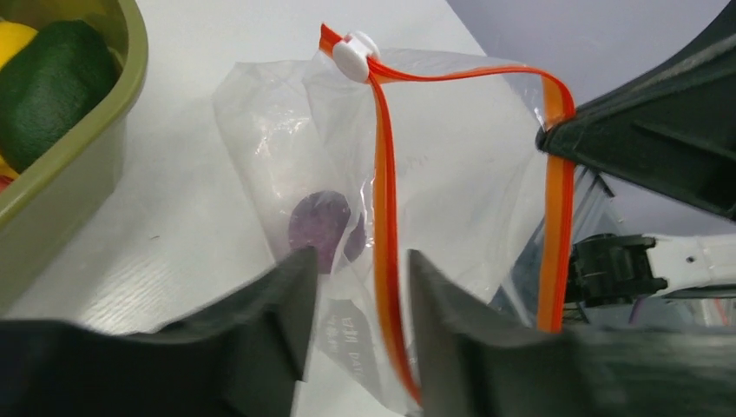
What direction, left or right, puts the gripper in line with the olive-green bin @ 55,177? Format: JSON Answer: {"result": "left"}
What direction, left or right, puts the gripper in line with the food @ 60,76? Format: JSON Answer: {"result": "left"}
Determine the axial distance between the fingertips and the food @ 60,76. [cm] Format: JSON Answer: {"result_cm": 9.9}
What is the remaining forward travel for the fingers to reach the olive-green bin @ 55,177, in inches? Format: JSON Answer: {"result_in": 1.2}
